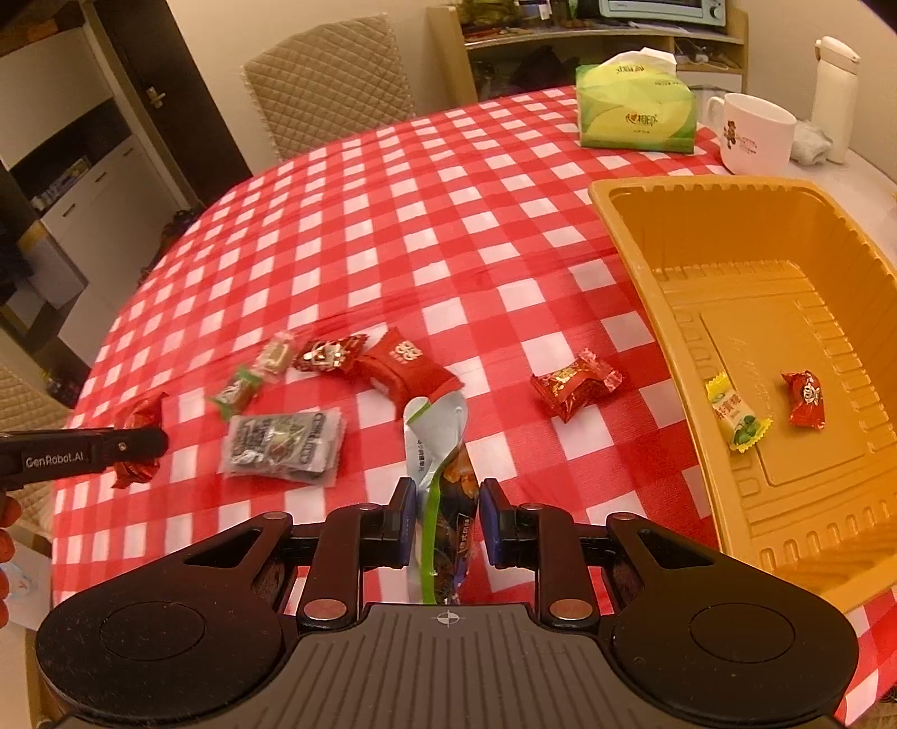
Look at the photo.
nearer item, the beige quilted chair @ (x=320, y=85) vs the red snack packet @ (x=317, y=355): The red snack packet.
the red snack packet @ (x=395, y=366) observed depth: 0.244 m.
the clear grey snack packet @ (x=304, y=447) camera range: 0.230 m.
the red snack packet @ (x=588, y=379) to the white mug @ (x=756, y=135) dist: 0.331 m.
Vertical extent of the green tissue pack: 0.102 m.
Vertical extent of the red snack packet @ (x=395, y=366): 0.025 m.
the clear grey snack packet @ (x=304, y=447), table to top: 0.021 m.
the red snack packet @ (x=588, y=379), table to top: 0.018 m.
